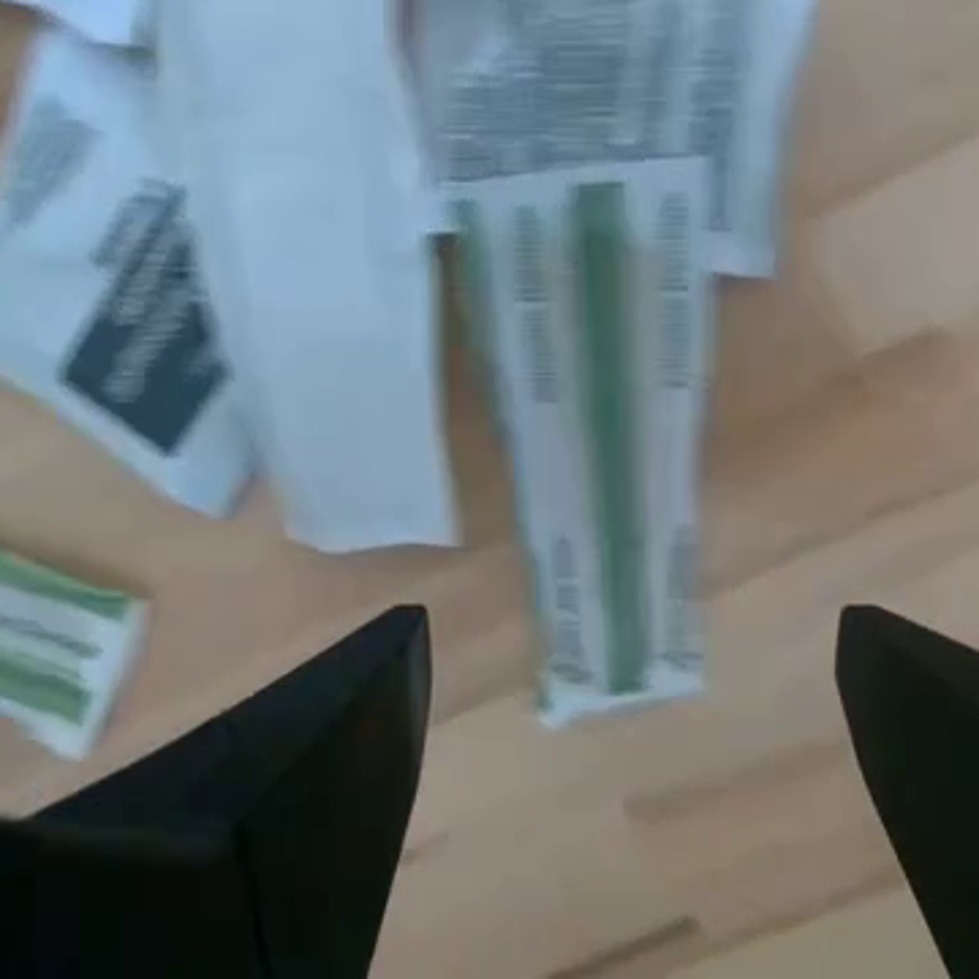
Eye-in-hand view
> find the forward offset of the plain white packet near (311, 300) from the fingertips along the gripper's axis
Approx. 33 mm.
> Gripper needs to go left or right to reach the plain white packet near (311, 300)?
Easy: left.
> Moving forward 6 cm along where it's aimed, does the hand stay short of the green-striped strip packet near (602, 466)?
no
